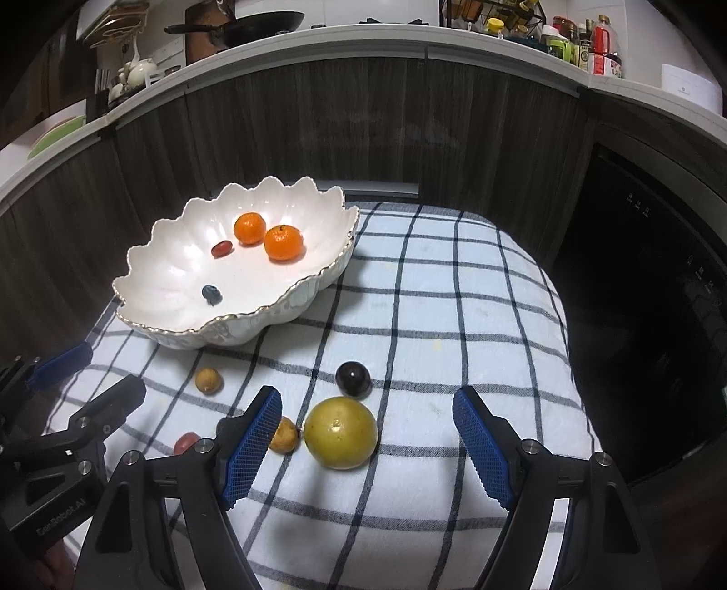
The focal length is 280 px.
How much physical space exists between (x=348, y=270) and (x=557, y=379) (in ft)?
0.798

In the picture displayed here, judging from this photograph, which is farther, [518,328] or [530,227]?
[530,227]

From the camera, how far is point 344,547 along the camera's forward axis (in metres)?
0.129

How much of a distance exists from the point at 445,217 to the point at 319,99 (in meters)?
0.400

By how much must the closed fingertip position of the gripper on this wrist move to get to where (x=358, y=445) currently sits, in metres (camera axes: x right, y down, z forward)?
(-0.006, 0.041, 0.021)

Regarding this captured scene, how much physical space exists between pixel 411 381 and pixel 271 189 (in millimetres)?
321

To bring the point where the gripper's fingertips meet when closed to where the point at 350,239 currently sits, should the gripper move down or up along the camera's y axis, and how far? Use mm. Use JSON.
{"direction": "up", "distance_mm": 98}

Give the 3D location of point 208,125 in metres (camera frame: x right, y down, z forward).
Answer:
(-0.405, -0.481, 0.513)

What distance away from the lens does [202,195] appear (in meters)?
0.672

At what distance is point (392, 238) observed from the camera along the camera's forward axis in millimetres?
352

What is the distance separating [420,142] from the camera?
20.80 inches

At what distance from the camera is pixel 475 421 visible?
0.282 ft

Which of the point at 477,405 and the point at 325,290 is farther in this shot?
the point at 325,290

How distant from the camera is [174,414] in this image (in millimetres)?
191

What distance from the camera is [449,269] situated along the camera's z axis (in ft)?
1.008

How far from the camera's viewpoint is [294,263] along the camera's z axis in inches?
12.41

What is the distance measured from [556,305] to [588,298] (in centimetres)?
35.8

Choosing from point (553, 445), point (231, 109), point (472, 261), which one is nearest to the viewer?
point (553, 445)

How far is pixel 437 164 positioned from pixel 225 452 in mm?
653

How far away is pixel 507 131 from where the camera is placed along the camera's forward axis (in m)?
0.463

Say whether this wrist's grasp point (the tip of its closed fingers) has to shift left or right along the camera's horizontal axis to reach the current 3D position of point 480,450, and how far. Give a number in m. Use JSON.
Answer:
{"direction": "right", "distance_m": 0.036}

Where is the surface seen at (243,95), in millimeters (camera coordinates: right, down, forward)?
(-288, -509, 462)

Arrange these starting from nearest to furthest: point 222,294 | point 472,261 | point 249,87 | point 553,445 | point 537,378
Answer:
point 553,445
point 537,378
point 222,294
point 472,261
point 249,87

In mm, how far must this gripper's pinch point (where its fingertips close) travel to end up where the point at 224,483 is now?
82

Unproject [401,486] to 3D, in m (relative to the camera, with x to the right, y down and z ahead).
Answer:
(0.023, 0.114, 0.157)

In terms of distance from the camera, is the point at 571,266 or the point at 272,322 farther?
the point at 571,266

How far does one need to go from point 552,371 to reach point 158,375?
36.9 cm
